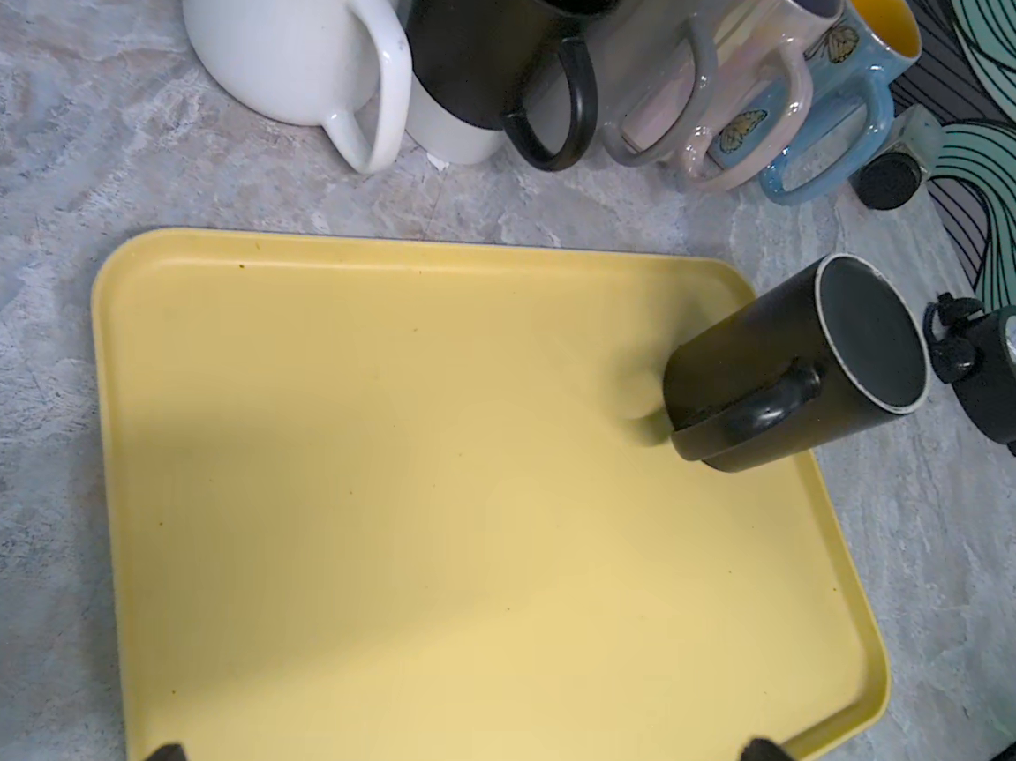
Would a gripper entering from the left border of the photo reach the blue mug at (865, 51) sooner than one entering from the right border? no
Working up from the photo's lower edge, would the blue mug at (865, 51) be met sooner than the black mug at (806, 367)? no
If the image is covered over from the top downward, is the blue mug at (865, 51) hidden before the black mug at (806, 367)? yes
If air were blown at the blue mug at (865, 51) from the outside inward toward the photo's middle, which way would the blue mug at (865, 51) be pushed, left or right? left
